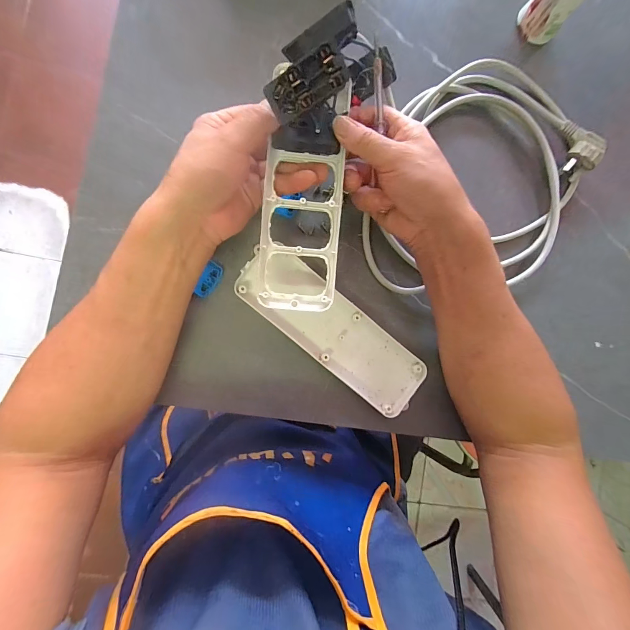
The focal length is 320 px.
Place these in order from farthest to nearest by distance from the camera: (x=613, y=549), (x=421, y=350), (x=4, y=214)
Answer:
(x=4, y=214)
(x=421, y=350)
(x=613, y=549)

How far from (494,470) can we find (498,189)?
297mm

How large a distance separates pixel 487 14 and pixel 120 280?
1.586 ft

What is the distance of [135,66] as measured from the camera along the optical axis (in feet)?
1.011

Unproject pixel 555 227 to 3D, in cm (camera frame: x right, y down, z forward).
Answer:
(25.9, -9.5, 34.4)

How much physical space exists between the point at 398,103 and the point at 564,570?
1.372ft

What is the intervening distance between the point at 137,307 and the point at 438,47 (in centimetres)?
41.7

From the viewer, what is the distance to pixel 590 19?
38.6 centimetres

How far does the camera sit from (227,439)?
1.326ft

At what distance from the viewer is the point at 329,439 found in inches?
16.42

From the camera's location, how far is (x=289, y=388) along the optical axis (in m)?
0.318

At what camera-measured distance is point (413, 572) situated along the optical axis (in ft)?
0.852

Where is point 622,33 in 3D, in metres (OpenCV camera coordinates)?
(0.375, -0.344, 0.390)

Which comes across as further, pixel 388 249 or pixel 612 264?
pixel 612 264

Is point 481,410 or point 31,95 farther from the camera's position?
point 31,95

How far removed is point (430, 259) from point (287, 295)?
0.129 meters

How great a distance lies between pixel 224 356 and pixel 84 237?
0.169 metres

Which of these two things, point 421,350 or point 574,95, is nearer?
point 421,350

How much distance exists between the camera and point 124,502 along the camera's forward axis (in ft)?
1.426

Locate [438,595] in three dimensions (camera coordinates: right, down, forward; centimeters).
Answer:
(9.2, 20.9, 23.8)

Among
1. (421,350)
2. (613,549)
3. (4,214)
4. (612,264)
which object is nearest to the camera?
(613,549)

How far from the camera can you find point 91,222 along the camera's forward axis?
0.971ft

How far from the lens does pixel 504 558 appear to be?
0.231 m
